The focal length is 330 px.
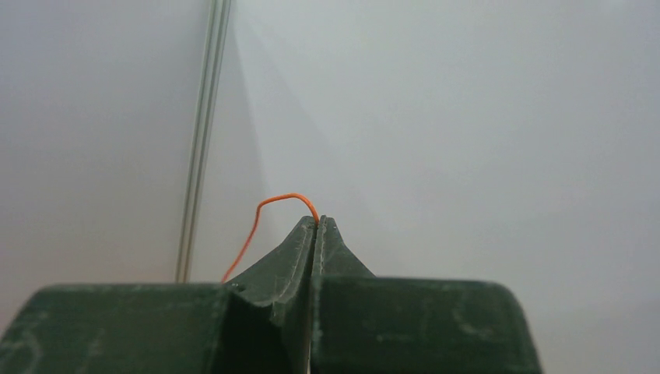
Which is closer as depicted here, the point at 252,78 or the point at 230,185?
the point at 252,78

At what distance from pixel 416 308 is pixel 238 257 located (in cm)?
83.7

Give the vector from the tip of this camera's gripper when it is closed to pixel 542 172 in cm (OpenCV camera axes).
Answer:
(29.1, -3.4, 28.8)

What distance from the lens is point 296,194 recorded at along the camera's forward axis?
696 millimetres

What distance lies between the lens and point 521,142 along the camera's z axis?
450 millimetres

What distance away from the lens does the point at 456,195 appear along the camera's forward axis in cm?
50.6

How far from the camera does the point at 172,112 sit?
0.806 meters

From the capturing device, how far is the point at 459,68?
0.492 meters

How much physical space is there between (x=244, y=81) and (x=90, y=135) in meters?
0.344

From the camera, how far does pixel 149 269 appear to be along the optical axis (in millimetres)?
896

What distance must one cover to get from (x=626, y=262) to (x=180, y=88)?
0.884 metres

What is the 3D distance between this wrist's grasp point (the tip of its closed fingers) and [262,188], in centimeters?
63.1

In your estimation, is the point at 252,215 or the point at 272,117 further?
the point at 252,215

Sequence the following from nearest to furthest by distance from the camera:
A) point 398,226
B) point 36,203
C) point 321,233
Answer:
point 321,233 < point 398,226 < point 36,203

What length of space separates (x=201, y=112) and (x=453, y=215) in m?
0.655

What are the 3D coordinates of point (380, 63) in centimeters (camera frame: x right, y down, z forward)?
(9.1, -20.7, 56.9)

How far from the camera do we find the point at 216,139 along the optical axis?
0.855 meters

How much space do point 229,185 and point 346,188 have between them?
352 mm

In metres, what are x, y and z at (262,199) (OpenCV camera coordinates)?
(-0.147, 0.034, 0.768)

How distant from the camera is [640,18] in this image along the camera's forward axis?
14.63 inches

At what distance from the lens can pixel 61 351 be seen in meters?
0.030

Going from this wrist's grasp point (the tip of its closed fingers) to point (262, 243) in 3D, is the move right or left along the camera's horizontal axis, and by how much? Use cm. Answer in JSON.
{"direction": "left", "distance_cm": 14.3}

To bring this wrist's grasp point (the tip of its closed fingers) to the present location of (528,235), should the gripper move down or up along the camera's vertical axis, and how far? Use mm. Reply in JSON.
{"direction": "down", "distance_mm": 51}

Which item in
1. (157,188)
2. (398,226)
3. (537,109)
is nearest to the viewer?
(537,109)

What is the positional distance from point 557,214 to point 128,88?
0.823 m

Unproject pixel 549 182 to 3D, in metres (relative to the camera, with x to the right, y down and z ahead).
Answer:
(0.292, -0.003, 0.434)

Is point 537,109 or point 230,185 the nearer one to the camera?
point 537,109
